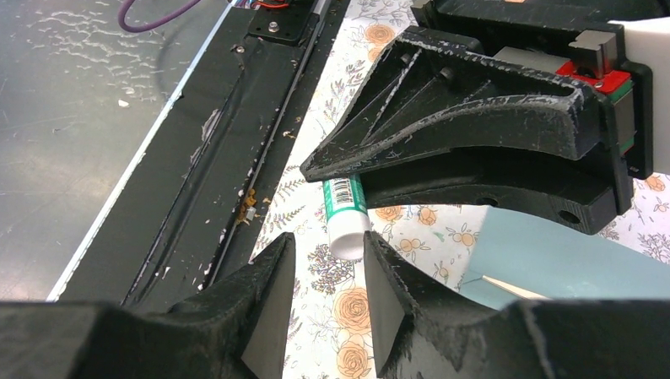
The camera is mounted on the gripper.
The spot at pixel x=604, y=73 is at a depth of 10.4 cm.
From the viewpoint of this photo, the spot at pixel x=194, y=210 is 36.2 cm away.
From the lens, the spot at pixel x=616, y=186 is about 12.4 cm away.
The camera sees the spot at pixel x=227, y=257 at a depth of 34.5 cm.
Depth-wise, of the spot at pixel x=164, y=96 and the spot at pixel x=548, y=230, the nearer is the spot at pixel x=548, y=230.
From the viewpoint of this photo, the spot at pixel x=48, y=241 is 34.2 cm away.
The spot at pixel x=194, y=210 lies at a distance from the spot at pixel x=616, y=186 of about 33.6 cm.
